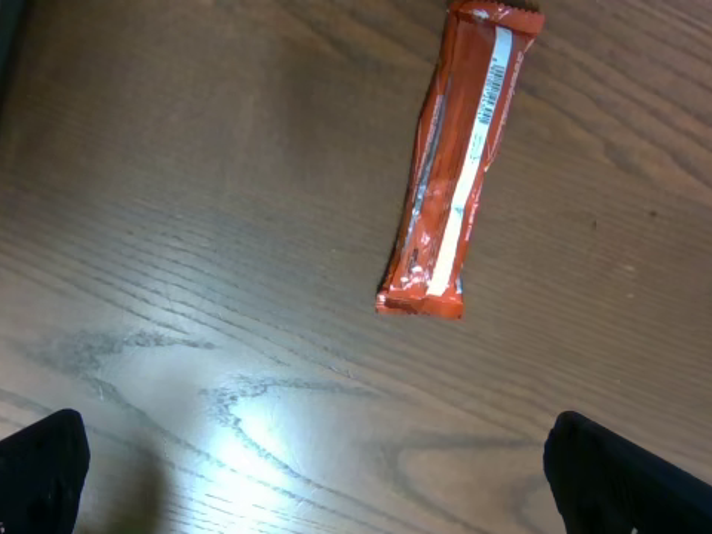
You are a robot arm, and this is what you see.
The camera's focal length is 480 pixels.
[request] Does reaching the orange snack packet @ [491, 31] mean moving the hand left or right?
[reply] right
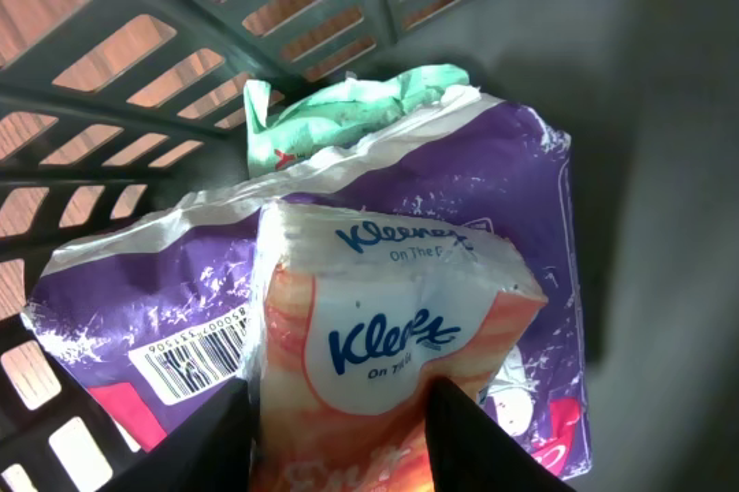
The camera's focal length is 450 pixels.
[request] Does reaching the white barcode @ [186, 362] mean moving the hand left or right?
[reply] left
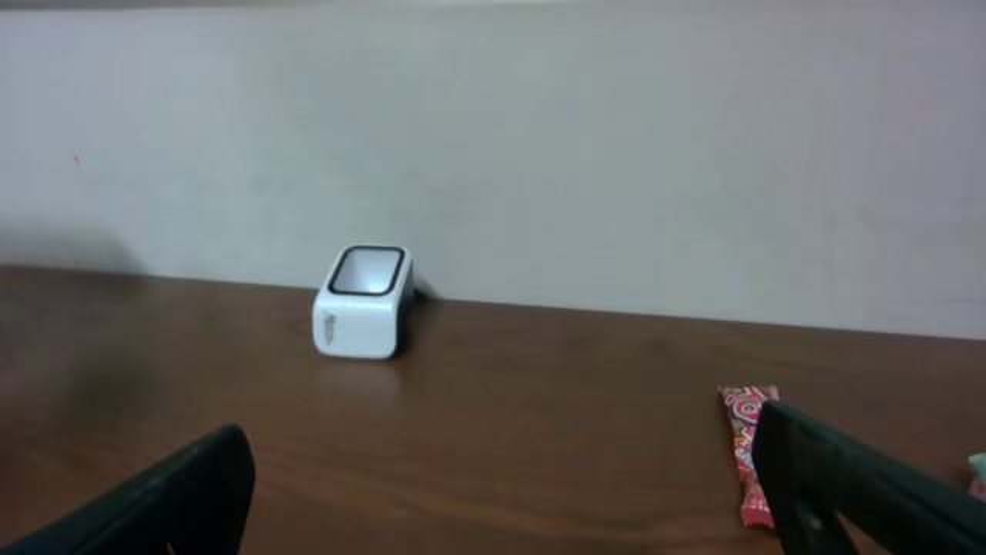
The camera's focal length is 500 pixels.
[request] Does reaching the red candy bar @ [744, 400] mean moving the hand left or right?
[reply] right
